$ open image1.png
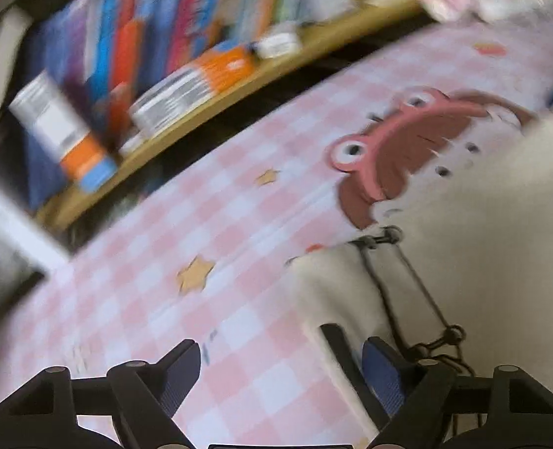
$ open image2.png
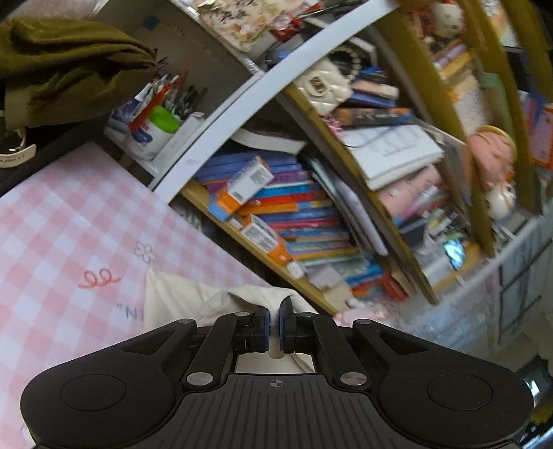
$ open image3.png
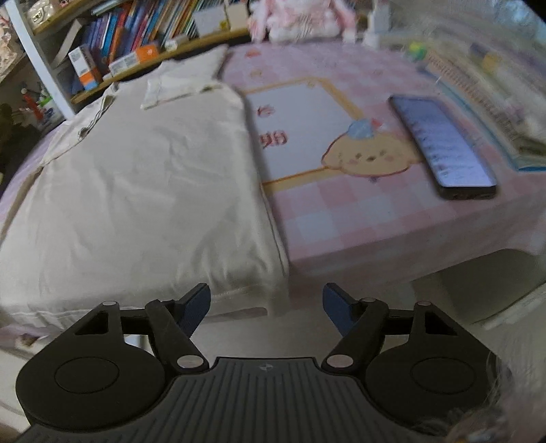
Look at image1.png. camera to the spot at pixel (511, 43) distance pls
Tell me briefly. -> It's roughly 33.7cm from the lens.
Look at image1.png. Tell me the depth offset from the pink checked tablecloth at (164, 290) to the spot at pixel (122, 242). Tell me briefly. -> I'd say 7.0cm.
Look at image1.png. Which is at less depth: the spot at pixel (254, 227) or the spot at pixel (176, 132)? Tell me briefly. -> It looks like the spot at pixel (254, 227) is nearer.
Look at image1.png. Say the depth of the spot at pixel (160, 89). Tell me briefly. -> Roughly 38.8cm.
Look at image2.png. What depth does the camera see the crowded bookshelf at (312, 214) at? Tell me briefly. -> 63.6cm.
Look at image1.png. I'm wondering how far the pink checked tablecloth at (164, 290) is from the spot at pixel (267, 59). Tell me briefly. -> Roughly 29.6cm in a straight line.
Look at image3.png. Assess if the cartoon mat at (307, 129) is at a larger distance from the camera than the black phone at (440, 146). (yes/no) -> yes
